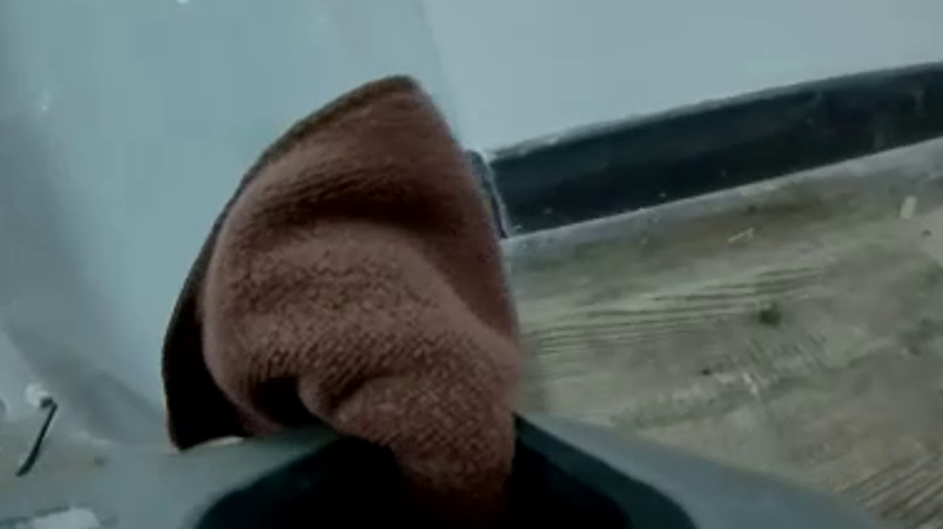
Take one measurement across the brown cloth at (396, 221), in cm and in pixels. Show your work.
Real size ≈ 7.6 cm
Edges: (332, 426), (433, 104)
Size in the image = √((433 − 332)² + (426 − 104)²) = 337 px
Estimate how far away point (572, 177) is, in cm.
37.6
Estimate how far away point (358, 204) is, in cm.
8.0
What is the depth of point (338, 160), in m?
0.079
